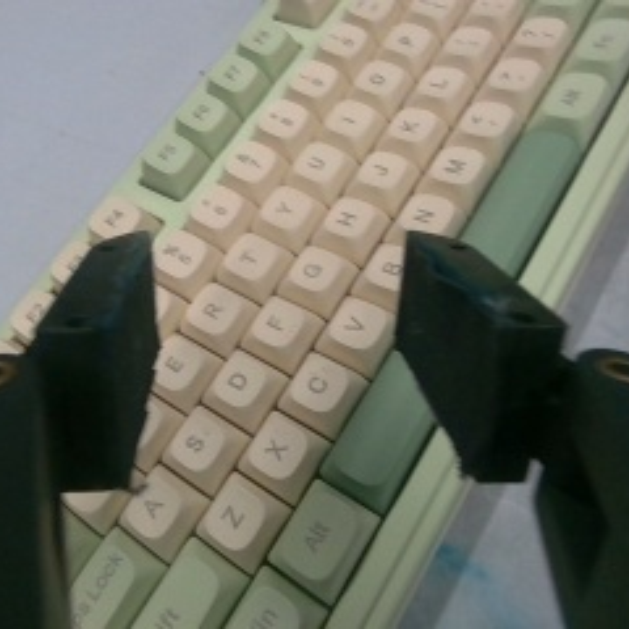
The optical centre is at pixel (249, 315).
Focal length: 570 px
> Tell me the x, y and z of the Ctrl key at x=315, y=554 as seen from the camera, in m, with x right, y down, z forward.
0.015, 0.053, 0.126
